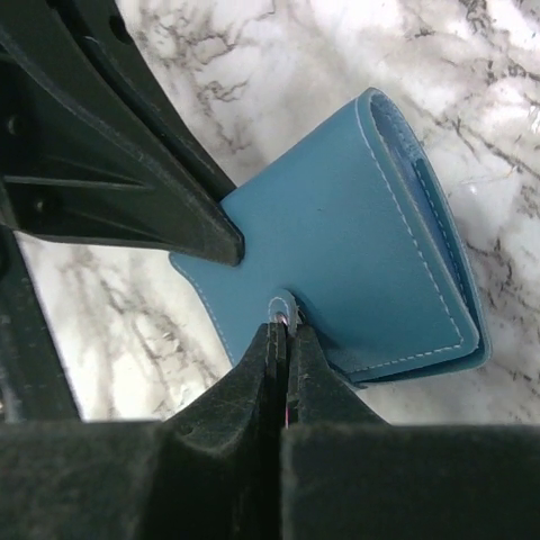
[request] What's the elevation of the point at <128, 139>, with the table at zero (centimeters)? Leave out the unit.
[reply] 8.8
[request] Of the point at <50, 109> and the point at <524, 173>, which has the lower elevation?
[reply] point at <524, 173>
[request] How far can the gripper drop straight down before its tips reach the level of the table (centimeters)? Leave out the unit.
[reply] 5.5
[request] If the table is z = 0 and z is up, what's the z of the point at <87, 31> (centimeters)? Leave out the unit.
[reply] 9.8
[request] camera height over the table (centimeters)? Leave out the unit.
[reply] 17.6
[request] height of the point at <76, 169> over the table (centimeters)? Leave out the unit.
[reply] 8.9
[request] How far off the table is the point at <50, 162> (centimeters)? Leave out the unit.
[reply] 9.4
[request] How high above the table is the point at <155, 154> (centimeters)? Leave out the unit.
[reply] 8.1
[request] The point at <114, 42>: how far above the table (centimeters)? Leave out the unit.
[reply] 9.0
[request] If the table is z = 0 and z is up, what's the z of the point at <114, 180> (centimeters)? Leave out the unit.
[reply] 8.2
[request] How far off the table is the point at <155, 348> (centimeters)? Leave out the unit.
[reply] 0.0
